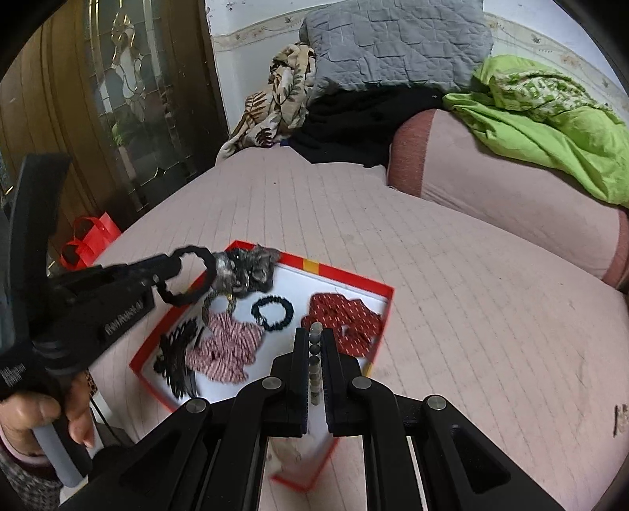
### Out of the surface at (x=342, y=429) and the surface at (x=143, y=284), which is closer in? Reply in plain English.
Of the surface at (x=143, y=284) and the surface at (x=342, y=429), the one nearer the lens is the surface at (x=342, y=429).

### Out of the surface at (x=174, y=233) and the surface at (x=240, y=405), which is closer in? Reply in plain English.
Of the surface at (x=240, y=405) and the surface at (x=174, y=233), the one nearer the lens is the surface at (x=240, y=405).

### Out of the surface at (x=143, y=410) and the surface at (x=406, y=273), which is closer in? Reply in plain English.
Of the surface at (x=406, y=273) and the surface at (x=143, y=410), the one nearer the lens is the surface at (x=143, y=410).

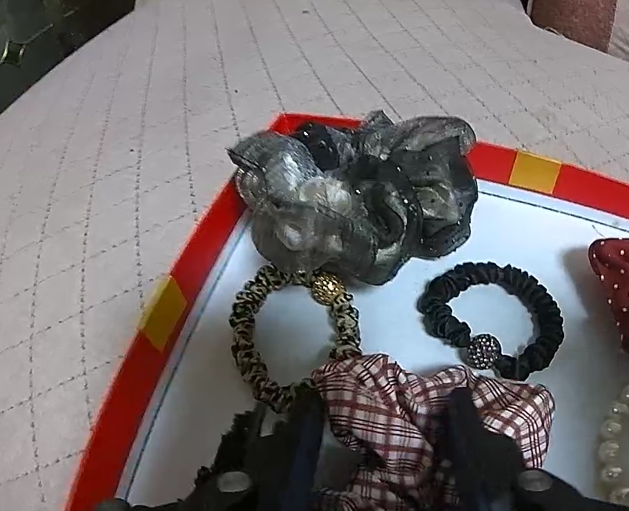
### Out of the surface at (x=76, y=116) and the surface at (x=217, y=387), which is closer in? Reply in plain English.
Of the surface at (x=217, y=387) and the surface at (x=76, y=116), the one nearer the lens is the surface at (x=217, y=387).

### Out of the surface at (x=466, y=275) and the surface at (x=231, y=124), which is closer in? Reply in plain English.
Of the surface at (x=231, y=124) and the surface at (x=466, y=275), the one nearer the lens is the surface at (x=466, y=275).

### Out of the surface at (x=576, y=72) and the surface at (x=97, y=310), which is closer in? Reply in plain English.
Of the surface at (x=97, y=310) and the surface at (x=576, y=72), the one nearer the lens is the surface at (x=97, y=310).

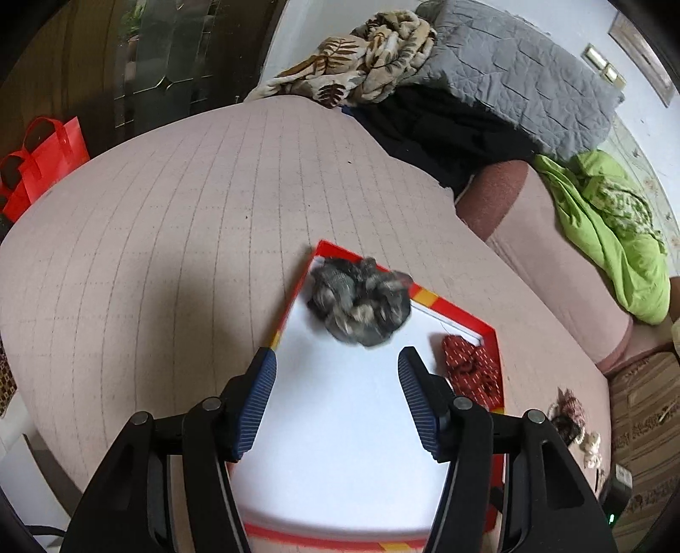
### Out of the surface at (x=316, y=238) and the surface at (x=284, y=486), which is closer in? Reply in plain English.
Of the surface at (x=284, y=486) and the surface at (x=316, y=238), the one nearer the lens is the surface at (x=284, y=486).

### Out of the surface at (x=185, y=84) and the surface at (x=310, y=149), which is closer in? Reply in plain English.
Of the surface at (x=310, y=149) and the surface at (x=185, y=84), the one nearer the lens is the surface at (x=310, y=149).

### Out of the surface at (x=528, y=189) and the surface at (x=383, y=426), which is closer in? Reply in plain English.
Of the surface at (x=383, y=426) and the surface at (x=528, y=189), the one nearer the lens is the surface at (x=383, y=426).

